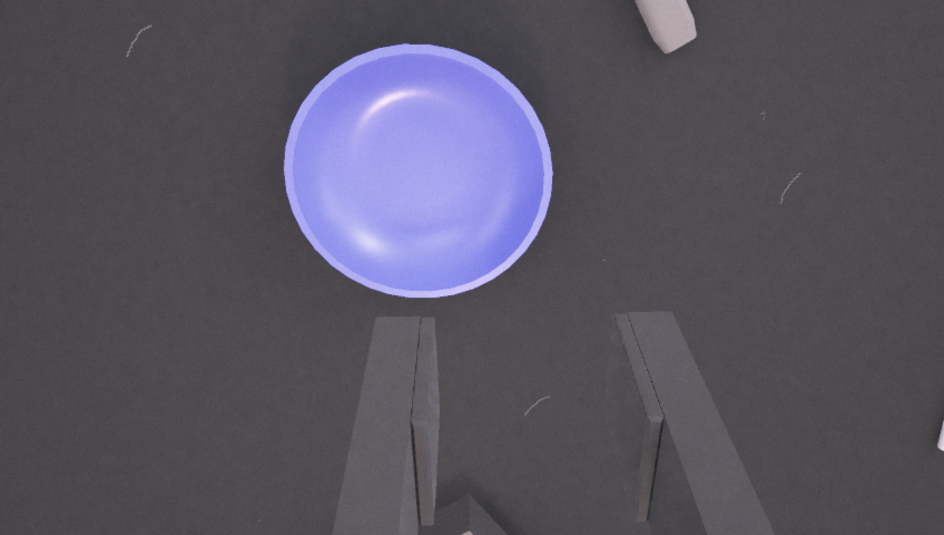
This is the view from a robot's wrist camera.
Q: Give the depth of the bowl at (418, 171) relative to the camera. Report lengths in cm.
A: 27.5
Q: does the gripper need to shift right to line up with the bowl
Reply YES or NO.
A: NO
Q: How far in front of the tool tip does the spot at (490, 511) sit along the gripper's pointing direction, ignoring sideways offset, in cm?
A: 15.8
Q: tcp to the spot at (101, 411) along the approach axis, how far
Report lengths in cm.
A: 16.1
